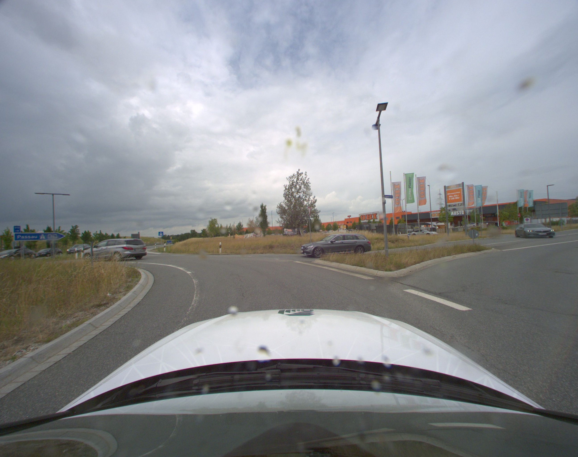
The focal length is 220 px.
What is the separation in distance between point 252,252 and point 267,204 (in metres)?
24.4

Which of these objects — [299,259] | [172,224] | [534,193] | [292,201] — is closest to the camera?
[299,259]

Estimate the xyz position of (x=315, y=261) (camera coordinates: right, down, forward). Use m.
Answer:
(1.16, 1.71, 10.98)

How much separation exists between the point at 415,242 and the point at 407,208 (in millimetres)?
9169

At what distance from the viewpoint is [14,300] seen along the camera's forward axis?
16.4 feet

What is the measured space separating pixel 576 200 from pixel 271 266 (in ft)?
268

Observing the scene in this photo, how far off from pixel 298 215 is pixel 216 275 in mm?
25703

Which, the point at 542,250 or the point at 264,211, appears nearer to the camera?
the point at 542,250

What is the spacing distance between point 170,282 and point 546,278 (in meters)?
11.5

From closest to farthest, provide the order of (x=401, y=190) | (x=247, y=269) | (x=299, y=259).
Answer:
(x=247, y=269) < (x=299, y=259) < (x=401, y=190)

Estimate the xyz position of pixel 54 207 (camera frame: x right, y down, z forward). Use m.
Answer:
(-26.26, -2.09, 23.82)

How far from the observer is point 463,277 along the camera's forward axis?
664 centimetres

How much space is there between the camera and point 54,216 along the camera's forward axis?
23.7 meters

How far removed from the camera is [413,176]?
31620mm

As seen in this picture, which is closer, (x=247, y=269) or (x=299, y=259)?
(x=247, y=269)

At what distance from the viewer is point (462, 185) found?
2891cm

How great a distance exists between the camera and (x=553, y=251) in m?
11.9

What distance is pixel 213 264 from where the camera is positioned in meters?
11.1

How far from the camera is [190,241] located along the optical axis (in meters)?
40.2

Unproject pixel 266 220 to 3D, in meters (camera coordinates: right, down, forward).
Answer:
(-5.07, -1.26, 40.72)

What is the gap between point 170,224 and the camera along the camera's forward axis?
44.1 meters

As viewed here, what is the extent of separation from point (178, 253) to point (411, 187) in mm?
31765

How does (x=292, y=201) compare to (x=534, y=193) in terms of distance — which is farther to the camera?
(x=534, y=193)
